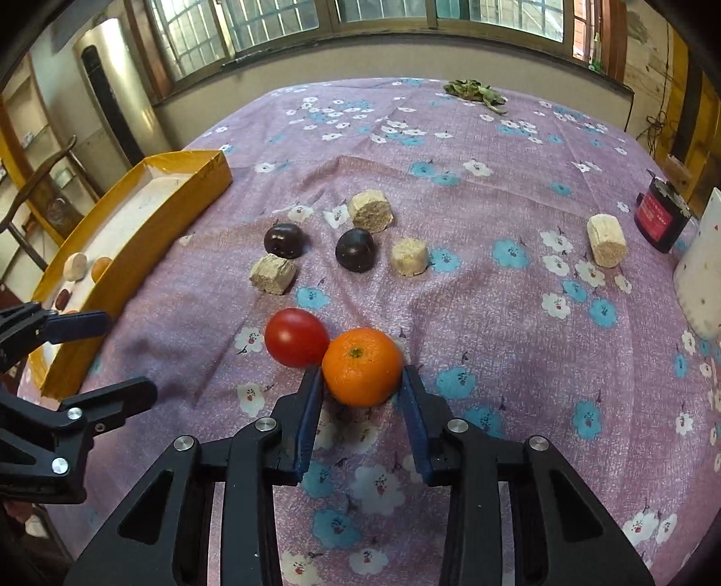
estimated depth of the orange @ (362, 366) ... 0.108 m.
estimated depth of pixel (562, 122) ... 0.296 m.
estimated depth of pixel (311, 160) ... 0.260 m.
estimated depth of pixel (216, 479) ... 0.062 m.
